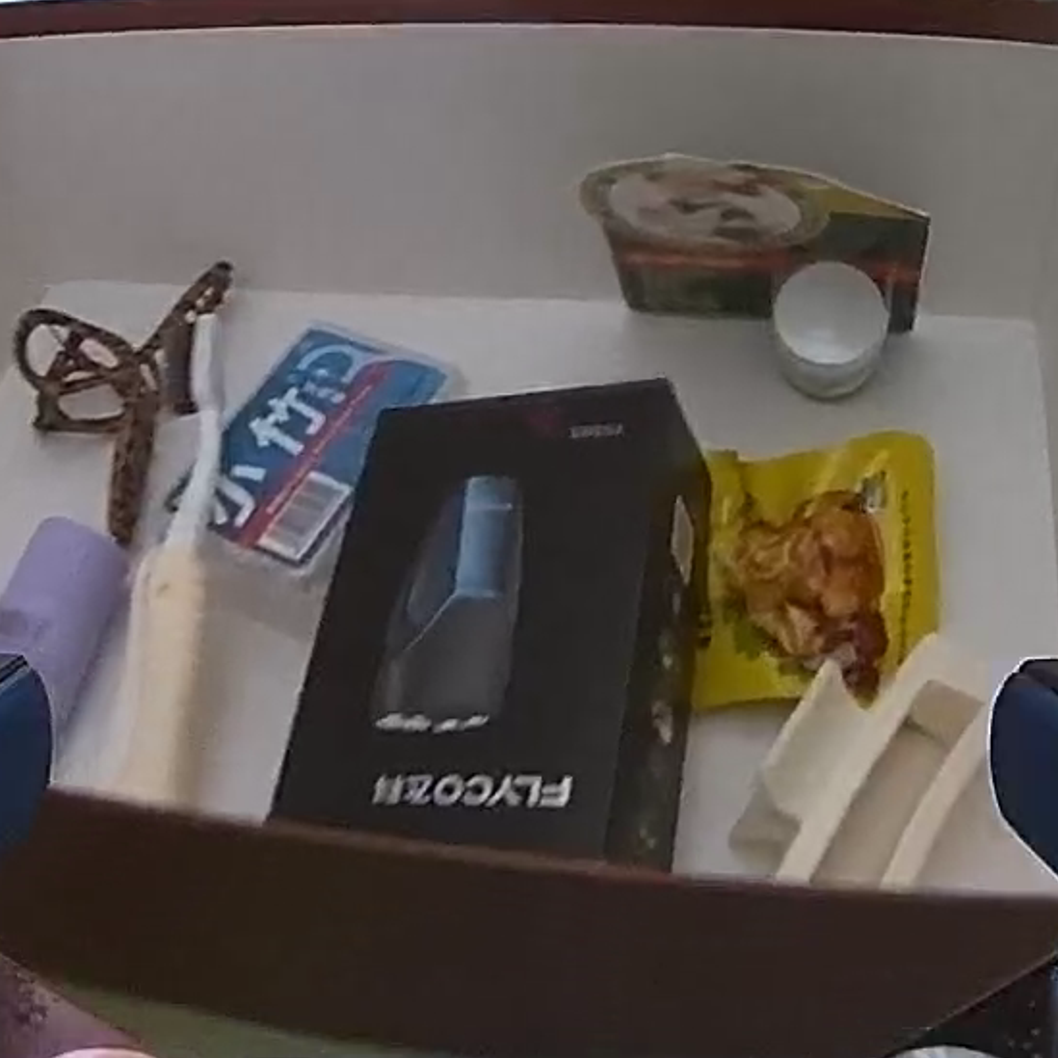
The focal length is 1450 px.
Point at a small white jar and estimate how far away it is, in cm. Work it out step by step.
Location: (837, 334)
Opposite edges: (769, 331), (889, 331)
Apparent size = 889 - 769 = 120 px
Physical size ≈ 3.4 cm
Depth = focal length * physical size / apparent size = 1450 * 3.4 / 120 = 41.1 cm
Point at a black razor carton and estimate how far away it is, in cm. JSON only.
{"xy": [505, 629], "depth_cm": 31.1}
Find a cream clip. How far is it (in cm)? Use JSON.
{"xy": [862, 756], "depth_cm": 30.8}
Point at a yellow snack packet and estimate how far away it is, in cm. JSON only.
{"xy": [818, 575], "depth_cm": 35.6}
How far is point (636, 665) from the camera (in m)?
0.298
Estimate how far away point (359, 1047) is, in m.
0.296
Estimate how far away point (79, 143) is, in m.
0.444
